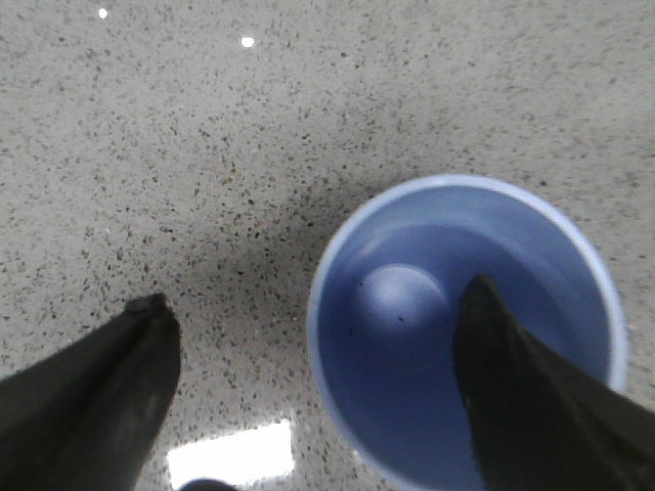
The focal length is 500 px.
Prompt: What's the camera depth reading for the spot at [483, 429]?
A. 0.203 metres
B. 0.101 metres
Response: B

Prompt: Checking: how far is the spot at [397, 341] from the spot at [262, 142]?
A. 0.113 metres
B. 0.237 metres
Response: A

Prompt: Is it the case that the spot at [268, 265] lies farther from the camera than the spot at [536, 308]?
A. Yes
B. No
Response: A

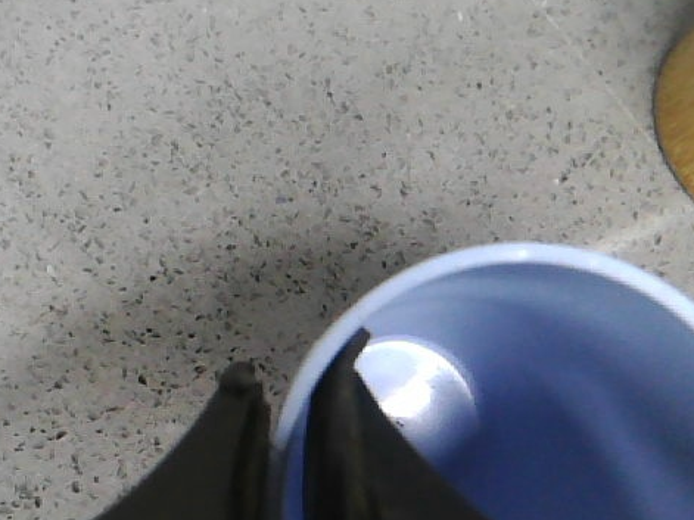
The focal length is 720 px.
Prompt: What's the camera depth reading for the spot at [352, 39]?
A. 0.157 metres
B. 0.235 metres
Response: B

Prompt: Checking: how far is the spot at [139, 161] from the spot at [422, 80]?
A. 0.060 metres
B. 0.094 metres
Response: B

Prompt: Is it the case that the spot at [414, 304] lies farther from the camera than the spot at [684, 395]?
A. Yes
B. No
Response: A

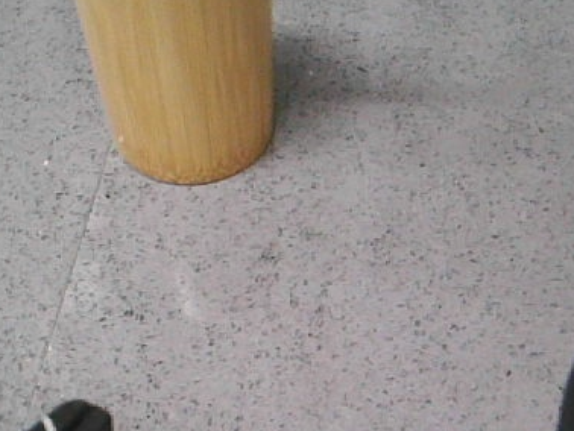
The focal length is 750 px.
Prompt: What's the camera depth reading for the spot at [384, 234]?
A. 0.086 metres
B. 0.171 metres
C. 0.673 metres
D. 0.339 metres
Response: D

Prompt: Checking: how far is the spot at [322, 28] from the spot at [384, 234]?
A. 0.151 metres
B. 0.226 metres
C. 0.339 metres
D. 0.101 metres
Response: A

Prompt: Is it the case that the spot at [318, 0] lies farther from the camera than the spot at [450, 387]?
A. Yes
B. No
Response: A

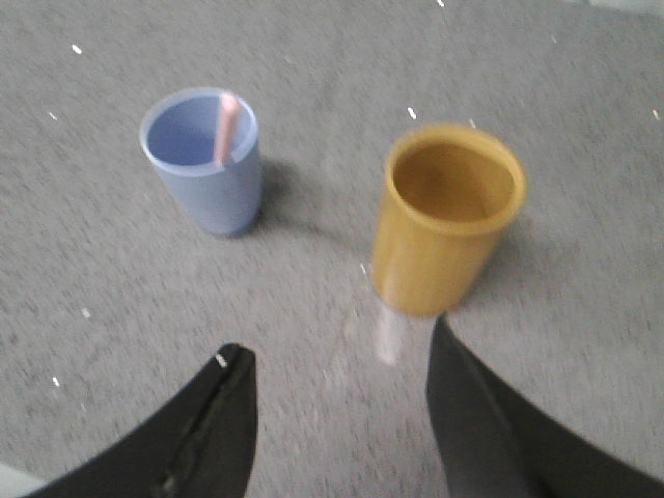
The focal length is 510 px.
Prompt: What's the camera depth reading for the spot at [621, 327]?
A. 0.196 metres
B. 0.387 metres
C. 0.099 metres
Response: B

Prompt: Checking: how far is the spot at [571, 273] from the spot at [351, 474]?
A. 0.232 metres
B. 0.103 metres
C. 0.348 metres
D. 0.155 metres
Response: A

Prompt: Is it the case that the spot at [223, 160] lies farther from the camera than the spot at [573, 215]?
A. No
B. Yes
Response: A

